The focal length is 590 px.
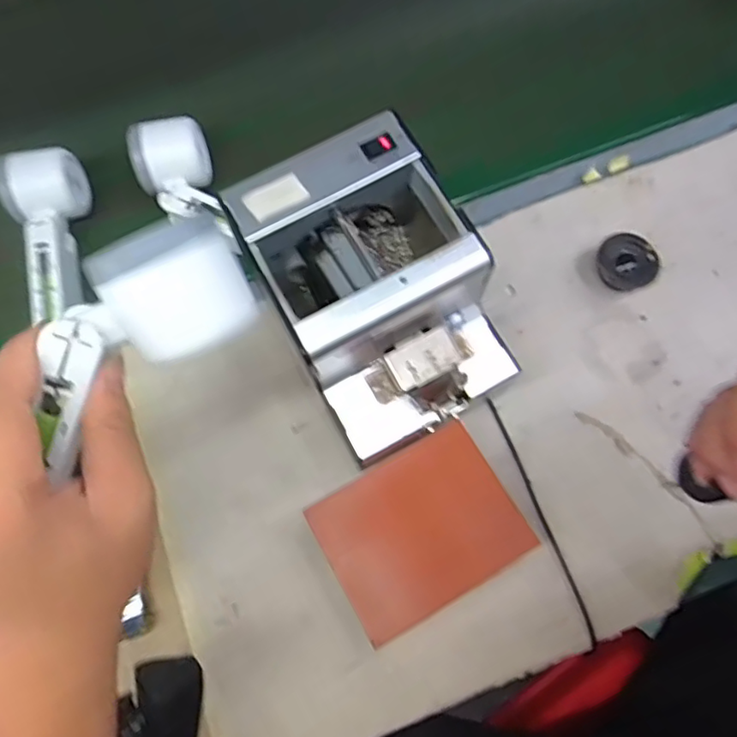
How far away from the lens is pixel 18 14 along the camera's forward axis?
0.632m

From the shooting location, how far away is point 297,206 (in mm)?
360

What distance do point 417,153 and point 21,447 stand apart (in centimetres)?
26.8

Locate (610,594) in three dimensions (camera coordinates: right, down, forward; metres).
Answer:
(0.171, 0.160, 0.422)

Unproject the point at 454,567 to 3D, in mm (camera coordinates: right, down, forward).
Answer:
(59, 136, 407)

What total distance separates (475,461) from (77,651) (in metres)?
0.267

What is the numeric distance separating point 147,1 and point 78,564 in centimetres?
68.0

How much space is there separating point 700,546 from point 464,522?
178 millimetres

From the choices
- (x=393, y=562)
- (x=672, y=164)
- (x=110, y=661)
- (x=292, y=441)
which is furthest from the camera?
(x=672, y=164)

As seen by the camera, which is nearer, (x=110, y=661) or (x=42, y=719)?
(x=42, y=719)

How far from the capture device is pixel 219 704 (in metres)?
0.416

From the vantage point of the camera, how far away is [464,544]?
410mm

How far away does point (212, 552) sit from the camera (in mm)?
442

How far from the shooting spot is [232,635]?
0.427 metres

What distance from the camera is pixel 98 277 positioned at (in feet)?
0.797

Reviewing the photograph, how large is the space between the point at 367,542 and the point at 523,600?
0.403 feet

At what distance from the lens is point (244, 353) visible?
0.468 meters

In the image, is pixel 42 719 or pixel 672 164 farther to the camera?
pixel 672 164

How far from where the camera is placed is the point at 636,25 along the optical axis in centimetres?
75.6

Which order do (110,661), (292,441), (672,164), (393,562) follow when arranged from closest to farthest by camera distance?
1. (110,661)
2. (393,562)
3. (292,441)
4. (672,164)

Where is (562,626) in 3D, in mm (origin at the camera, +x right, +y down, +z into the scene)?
(136, 181, 419)

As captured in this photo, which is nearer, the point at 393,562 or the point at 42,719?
the point at 42,719

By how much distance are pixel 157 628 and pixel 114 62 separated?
0.632 meters
